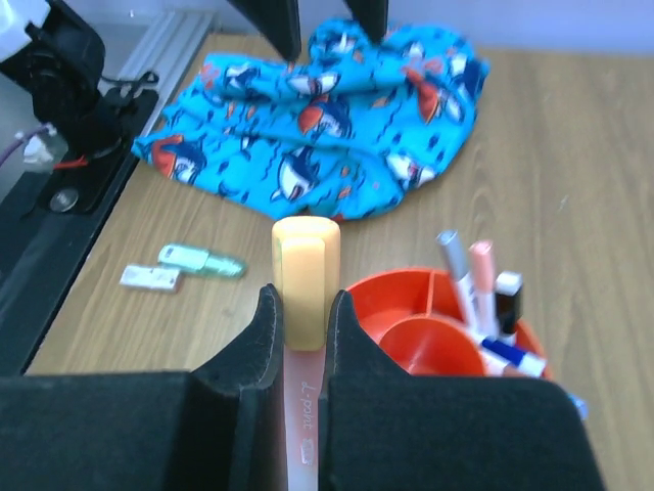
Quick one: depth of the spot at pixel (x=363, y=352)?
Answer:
8.9 centimeters
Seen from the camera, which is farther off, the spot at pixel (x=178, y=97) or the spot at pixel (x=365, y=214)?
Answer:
the spot at pixel (x=178, y=97)
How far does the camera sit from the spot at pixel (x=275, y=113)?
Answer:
45.8 centimeters
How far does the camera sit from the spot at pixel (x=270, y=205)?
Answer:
41.8 centimeters
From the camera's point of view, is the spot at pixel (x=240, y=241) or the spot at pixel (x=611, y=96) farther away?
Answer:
the spot at pixel (x=611, y=96)
